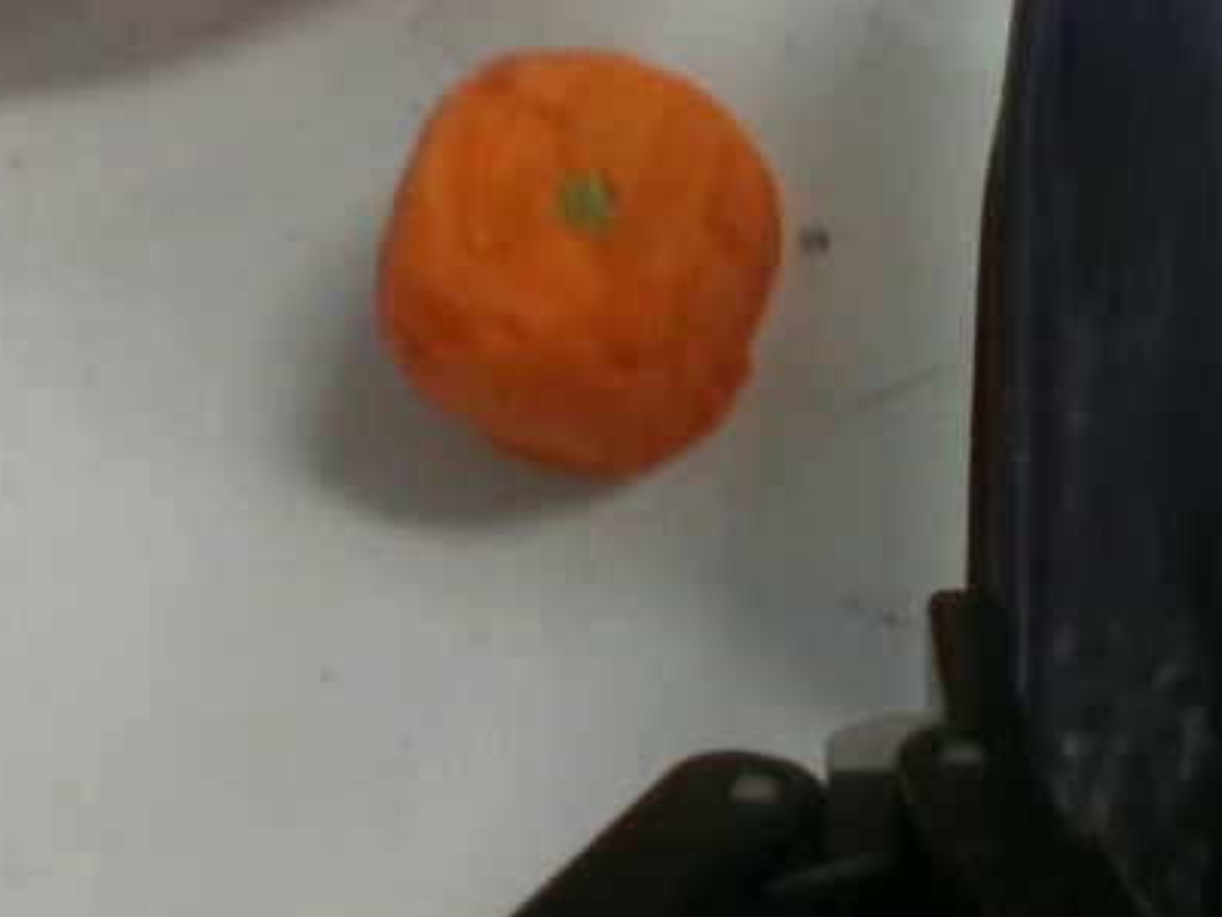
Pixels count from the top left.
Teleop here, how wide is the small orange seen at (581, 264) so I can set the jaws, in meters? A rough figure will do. Best guess: 0.06 meters.
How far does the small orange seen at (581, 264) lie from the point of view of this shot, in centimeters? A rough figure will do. About 25 centimeters from the camera.
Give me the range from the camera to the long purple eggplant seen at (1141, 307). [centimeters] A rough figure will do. Depth: 18 centimeters.
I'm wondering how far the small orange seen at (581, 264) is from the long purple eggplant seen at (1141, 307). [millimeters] About 95 millimeters apart.
